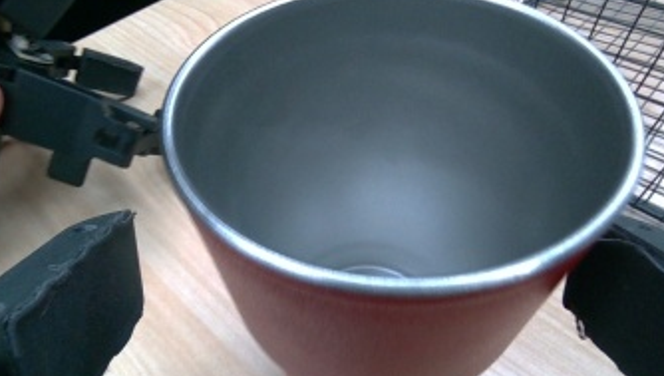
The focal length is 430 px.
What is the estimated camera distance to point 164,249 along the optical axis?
21.8 cm

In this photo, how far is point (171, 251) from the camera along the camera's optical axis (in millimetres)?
216

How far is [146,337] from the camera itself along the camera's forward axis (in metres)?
0.188

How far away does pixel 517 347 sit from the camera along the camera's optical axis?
18.0 centimetres

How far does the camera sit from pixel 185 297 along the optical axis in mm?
200

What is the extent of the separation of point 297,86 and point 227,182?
0.033 meters

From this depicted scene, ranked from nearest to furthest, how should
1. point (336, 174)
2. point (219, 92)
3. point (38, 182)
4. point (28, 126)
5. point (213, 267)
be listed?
point (219, 92)
point (336, 174)
point (28, 126)
point (213, 267)
point (38, 182)

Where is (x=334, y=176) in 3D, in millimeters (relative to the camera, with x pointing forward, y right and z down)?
(145, 1, -4)

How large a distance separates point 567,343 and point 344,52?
15.1 cm

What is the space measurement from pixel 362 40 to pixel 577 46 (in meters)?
0.052

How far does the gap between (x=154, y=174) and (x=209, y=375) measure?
5.02 inches

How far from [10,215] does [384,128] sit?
0.733 ft

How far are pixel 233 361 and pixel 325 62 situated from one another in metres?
0.129

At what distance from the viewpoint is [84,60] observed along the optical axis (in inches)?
10.09

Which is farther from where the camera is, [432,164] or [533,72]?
[432,164]

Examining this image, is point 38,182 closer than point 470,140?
No

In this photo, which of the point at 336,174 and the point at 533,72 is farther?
the point at 336,174

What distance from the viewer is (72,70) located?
258 mm

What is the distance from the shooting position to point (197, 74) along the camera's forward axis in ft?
0.302

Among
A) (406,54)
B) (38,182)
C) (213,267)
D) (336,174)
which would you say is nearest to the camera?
(406,54)

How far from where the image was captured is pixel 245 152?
11.7 centimetres

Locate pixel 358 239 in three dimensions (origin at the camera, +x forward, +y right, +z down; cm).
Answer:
(16.0, 1.0, 1.9)

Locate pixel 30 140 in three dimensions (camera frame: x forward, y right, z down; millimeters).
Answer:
(179, -129, -21)
